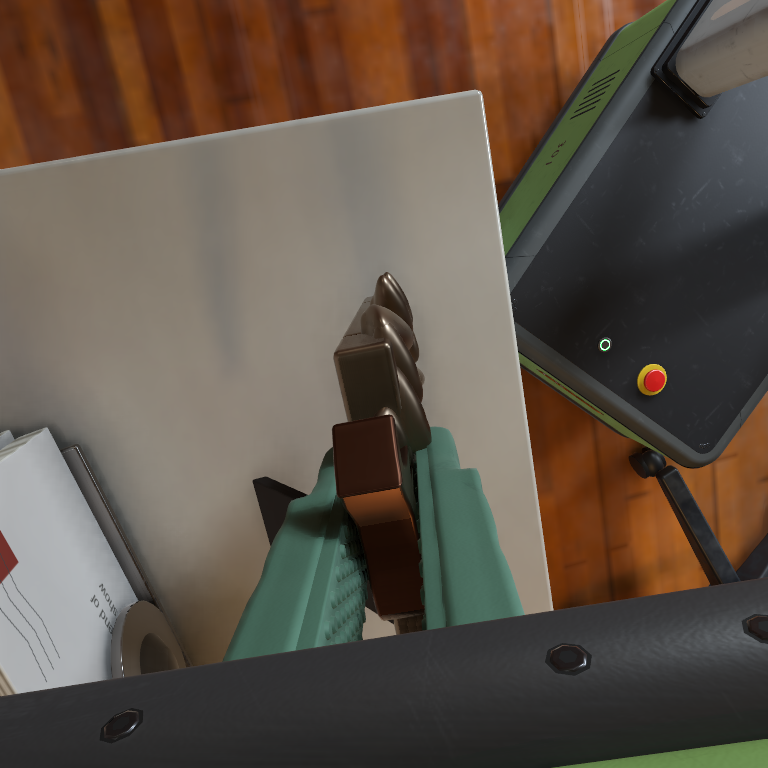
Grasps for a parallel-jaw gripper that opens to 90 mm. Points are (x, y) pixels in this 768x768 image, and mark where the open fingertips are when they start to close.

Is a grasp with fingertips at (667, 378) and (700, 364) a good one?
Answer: No

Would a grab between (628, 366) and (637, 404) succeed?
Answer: No

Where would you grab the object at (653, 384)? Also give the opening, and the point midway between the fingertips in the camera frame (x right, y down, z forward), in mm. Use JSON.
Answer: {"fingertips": [[644, 397], [658, 362]], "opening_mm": 56, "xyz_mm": [398, -6, 872]}

